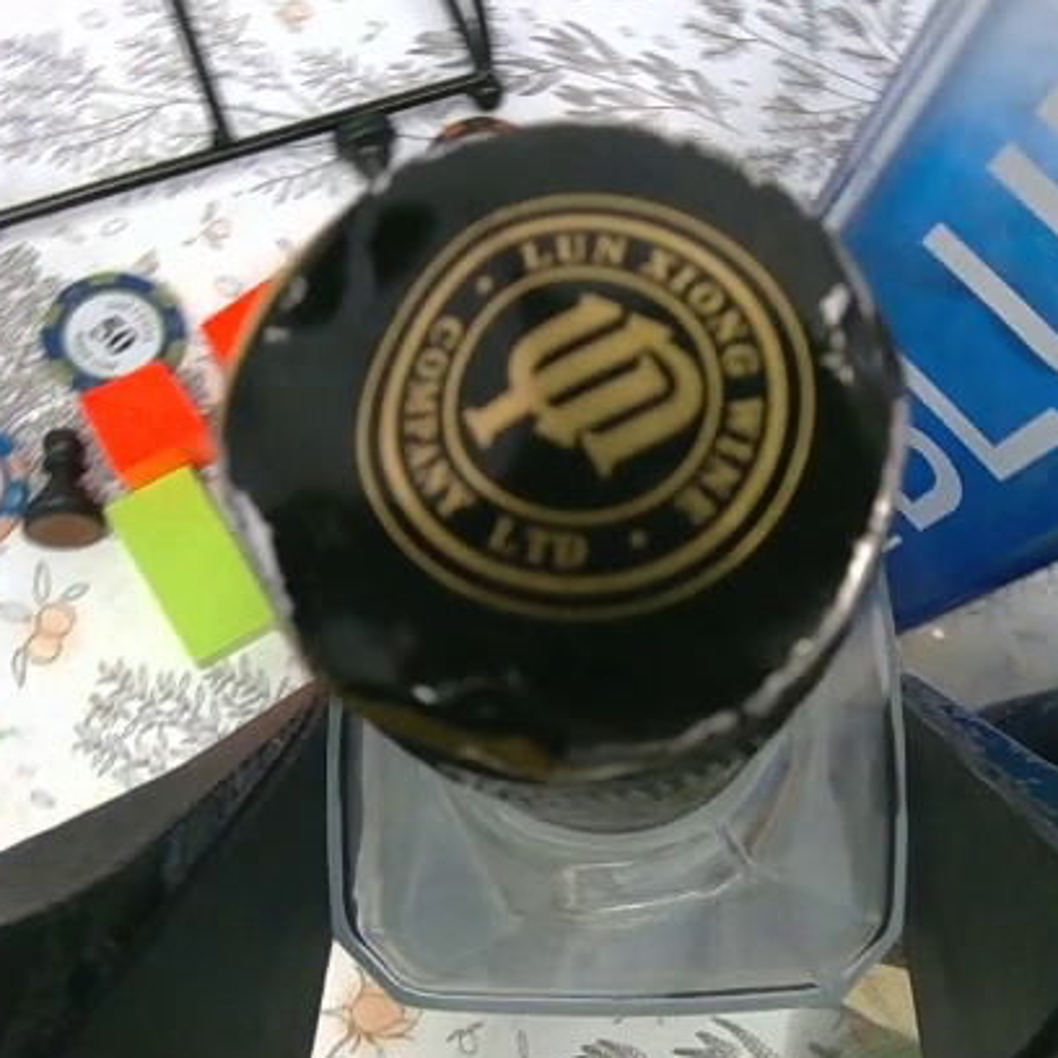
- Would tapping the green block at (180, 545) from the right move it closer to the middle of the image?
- no
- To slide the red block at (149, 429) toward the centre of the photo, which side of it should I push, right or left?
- left
